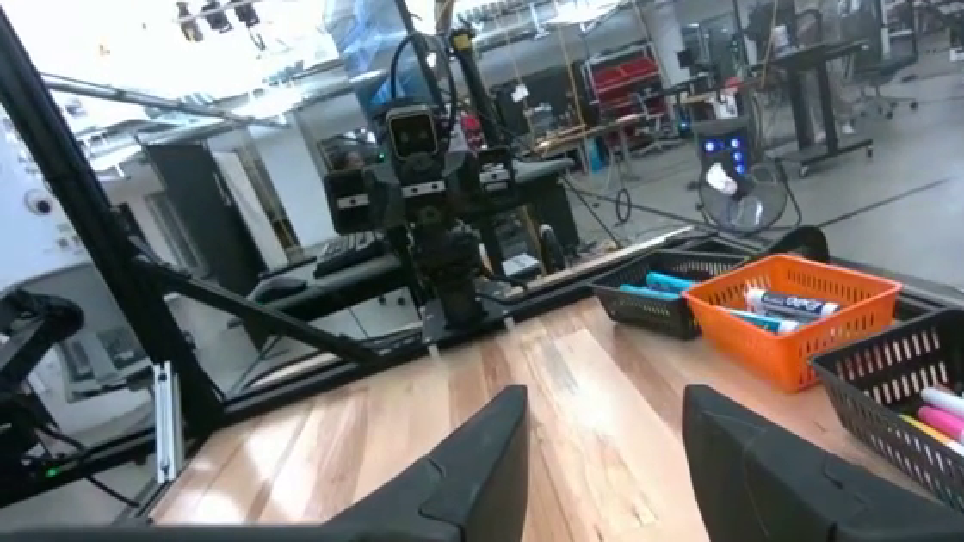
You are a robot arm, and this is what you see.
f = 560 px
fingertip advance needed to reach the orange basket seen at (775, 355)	11.1 in
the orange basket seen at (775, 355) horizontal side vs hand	right
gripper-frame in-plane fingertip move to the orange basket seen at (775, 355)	6.1 in to the right, then 4.9 in down
